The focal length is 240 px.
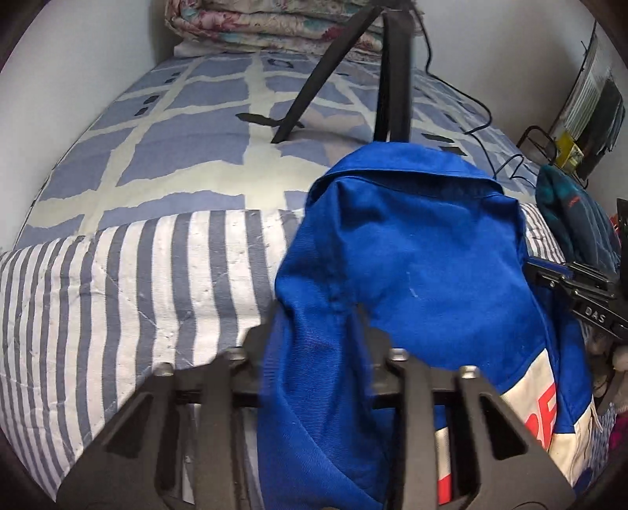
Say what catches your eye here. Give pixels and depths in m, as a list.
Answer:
- blue jacket (412, 243): 0.129 m

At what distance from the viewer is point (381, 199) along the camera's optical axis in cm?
12.9

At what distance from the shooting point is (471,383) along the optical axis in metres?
0.060

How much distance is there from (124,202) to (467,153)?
424mm

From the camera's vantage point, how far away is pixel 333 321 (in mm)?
109

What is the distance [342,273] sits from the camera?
116 millimetres

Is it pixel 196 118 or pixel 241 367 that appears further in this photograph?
pixel 196 118

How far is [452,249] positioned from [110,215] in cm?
23.6

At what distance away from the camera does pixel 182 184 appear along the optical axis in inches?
5.96

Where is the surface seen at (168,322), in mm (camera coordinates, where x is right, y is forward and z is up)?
(-70, 97, -36)

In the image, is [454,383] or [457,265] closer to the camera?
[454,383]

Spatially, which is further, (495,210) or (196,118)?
(196,118)

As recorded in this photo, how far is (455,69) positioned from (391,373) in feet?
4.950

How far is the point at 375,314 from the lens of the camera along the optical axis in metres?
0.114

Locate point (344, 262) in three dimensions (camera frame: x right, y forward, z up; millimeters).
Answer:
(14, 117, -7)

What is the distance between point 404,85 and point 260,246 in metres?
0.151

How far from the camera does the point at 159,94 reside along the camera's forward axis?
25.4cm

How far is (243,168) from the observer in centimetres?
17.0
